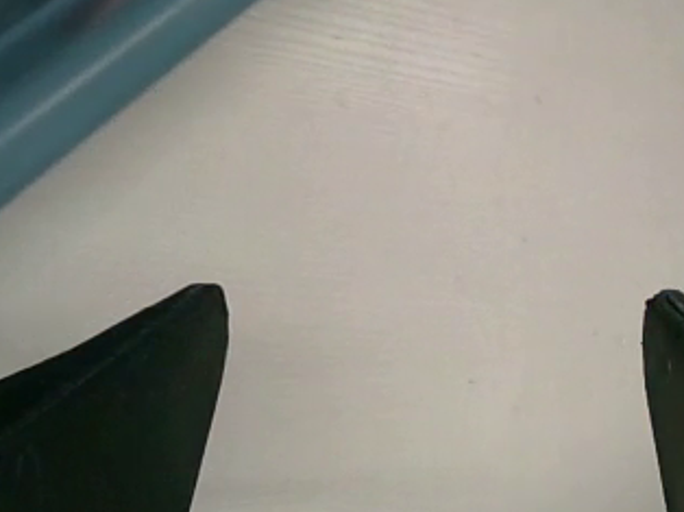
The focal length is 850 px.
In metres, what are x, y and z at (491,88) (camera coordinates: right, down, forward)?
(0.067, -0.075, 0.375)

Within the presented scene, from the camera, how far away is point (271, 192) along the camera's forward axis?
0.34 meters

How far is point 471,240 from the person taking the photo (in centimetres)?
39.1

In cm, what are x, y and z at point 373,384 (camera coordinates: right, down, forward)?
(1.5, 5.7, 38.7)

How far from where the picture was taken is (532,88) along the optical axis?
38.4 centimetres

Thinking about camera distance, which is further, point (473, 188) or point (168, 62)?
point (473, 188)

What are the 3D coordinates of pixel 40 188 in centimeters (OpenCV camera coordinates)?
(-10.2, -2.4, 30.6)

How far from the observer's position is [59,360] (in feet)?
0.37

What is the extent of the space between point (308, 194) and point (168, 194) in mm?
56

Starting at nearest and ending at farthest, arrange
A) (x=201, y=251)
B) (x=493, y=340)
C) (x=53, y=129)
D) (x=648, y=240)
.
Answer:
(x=53, y=129) < (x=201, y=251) < (x=493, y=340) < (x=648, y=240)

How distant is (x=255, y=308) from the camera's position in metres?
0.35

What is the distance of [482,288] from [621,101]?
0.12 meters

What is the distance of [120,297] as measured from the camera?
1.075 ft

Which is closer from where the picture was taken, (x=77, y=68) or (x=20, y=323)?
(x=77, y=68)

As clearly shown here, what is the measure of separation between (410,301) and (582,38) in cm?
14.9

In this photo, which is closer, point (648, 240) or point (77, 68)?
point (77, 68)

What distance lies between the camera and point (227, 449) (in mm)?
363

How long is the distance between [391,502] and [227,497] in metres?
0.08

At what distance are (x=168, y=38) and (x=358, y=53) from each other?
0.14 metres

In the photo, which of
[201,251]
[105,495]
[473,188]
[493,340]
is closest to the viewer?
[105,495]

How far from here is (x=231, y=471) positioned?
366mm

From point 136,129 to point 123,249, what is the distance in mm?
44

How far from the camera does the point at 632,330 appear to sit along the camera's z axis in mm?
453
